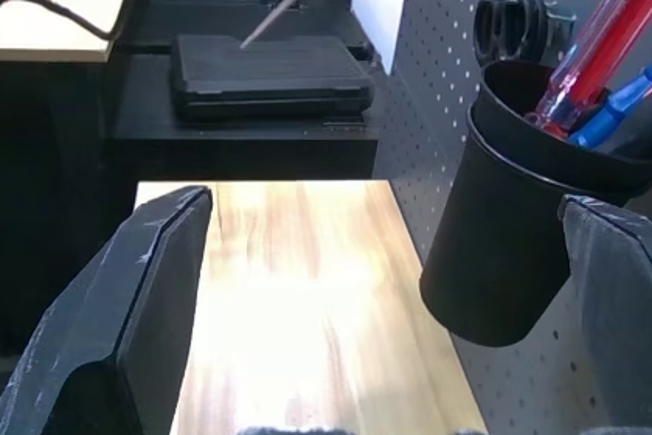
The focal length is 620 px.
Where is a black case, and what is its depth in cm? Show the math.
Position in the image: (303, 76)
Endpoints: (173, 77), (368, 77)
Apparent size = 368 - 173 = 195 px
Actual size ≈ 33.6 cm
Depth = focal length * actual size / apparent size = 620 * 33.6 / 195 = 106.8 cm
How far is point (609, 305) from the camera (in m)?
0.10
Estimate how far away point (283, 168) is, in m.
1.05
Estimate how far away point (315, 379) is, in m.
0.51
